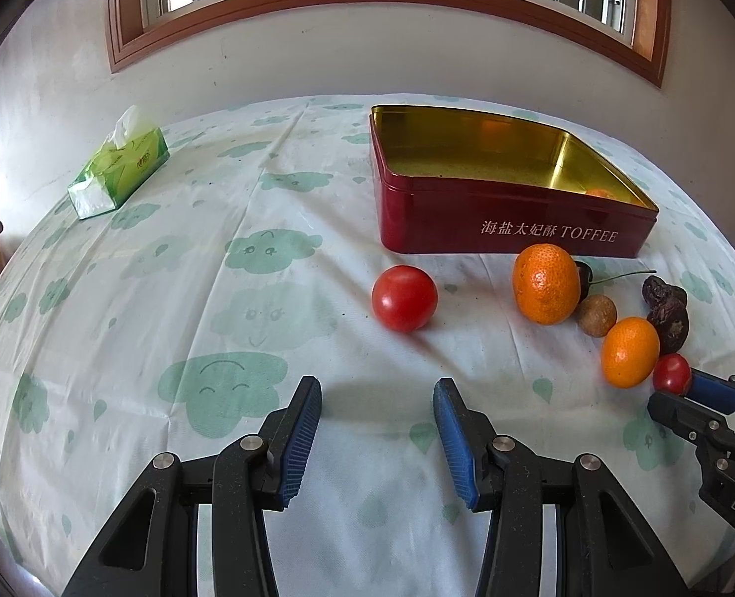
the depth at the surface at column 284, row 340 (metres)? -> I'd say 0.145 m.
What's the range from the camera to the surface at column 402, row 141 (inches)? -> Approximately 11.5 in.
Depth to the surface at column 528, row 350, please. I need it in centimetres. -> Approximately 13.7 cm.
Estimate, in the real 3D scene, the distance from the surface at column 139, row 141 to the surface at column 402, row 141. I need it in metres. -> Roughly 0.341 m in a straight line.
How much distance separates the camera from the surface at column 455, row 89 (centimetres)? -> About 56.4 cm from the camera.
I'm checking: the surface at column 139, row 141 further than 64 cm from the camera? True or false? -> false
